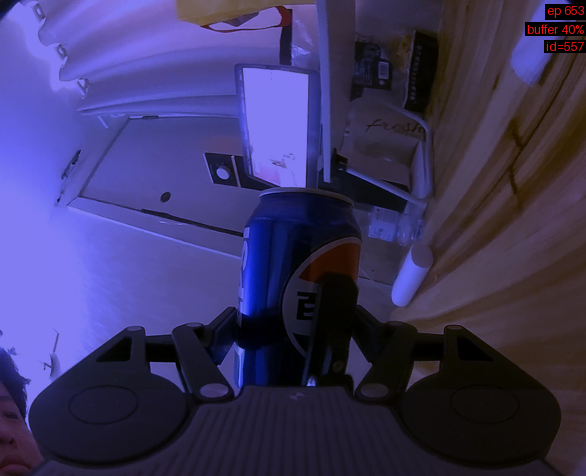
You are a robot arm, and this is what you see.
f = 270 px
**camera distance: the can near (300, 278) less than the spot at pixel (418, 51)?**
yes

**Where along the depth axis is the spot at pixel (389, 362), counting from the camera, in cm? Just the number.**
6.8

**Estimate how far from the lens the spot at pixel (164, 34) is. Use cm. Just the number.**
60.0

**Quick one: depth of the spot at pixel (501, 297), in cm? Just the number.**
17.5

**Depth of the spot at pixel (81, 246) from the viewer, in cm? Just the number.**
84.1

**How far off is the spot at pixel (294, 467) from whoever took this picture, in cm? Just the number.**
3.5

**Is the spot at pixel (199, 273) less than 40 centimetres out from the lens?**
no

